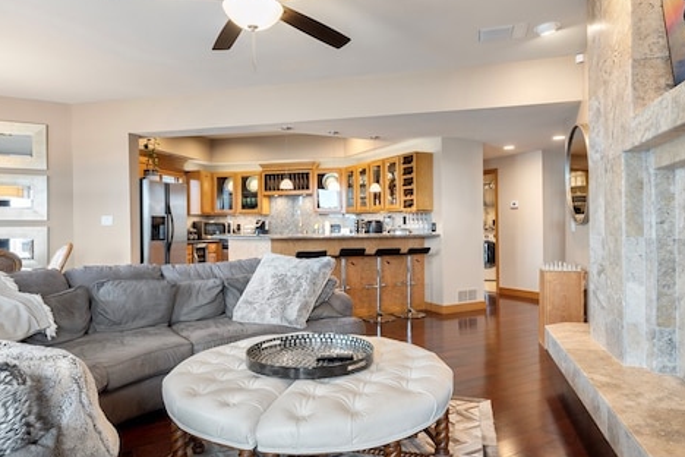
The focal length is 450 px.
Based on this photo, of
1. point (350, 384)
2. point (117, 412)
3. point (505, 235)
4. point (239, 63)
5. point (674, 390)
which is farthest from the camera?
point (505, 235)

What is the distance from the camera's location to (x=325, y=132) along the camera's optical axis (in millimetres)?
5724

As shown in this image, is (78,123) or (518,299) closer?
(78,123)

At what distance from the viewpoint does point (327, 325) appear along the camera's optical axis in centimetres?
336

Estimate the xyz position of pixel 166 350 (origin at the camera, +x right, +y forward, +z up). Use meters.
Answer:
(-1.08, 2.75, -0.74)

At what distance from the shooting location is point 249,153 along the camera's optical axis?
890cm

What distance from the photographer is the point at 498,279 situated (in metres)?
7.71

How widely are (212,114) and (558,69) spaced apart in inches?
148

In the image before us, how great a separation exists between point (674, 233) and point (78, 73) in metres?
5.16

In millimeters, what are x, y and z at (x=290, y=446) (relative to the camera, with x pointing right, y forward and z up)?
(-169, 1467, -703)

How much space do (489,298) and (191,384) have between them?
611 cm

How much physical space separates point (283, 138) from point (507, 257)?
4.67 m

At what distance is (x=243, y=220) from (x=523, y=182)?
541 cm

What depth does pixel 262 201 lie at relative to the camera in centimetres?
883

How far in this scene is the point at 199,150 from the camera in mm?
8692

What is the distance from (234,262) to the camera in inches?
149

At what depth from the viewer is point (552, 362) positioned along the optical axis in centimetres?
377

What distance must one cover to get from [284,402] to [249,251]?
409 cm

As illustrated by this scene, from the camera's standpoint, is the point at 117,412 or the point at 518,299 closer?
the point at 117,412

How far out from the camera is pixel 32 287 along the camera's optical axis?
9.44ft

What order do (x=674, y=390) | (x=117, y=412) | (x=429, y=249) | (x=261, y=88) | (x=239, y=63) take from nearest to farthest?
(x=674, y=390), (x=117, y=412), (x=239, y=63), (x=261, y=88), (x=429, y=249)

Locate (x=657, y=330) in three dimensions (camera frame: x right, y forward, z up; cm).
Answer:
(162, 231, -52)

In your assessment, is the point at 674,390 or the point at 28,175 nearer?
the point at 674,390
